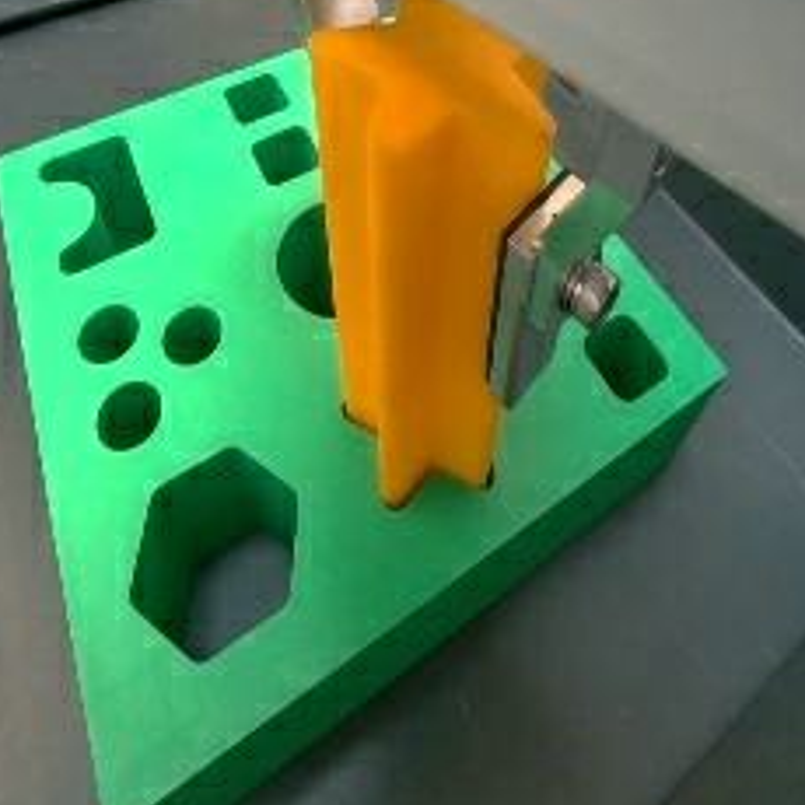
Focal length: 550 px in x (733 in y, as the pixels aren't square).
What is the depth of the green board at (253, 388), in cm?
20.9
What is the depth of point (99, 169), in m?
0.258
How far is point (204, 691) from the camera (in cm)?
14.9
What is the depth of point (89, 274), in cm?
21.5
